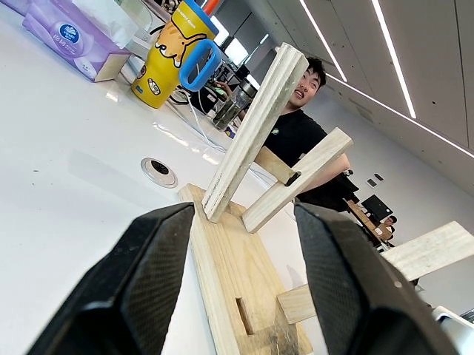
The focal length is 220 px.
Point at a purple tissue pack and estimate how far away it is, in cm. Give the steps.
Location: (55, 21)
Opposite edges: (60, 55), (88, 20)
Apparent size = √((88 - 60)² + (55 - 20)²) = 45 px
Actual size ≈ 7.2 cm
Distance = focal length · actual size / apparent size = 220 · 7.2 / 45 = 35.2 cm
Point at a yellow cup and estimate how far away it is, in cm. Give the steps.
Location: (189, 27)
Opposite edges: (151, 106), (209, 19)
Apparent size = √((209 - 151)² + (106 - 19)²) = 105 px
Actual size ≈ 19.9 cm
Distance = focal length · actual size / apparent size = 220 · 19.9 / 105 = 41.7 cm
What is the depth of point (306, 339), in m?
0.264
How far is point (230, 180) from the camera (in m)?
0.240
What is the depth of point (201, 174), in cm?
42.7
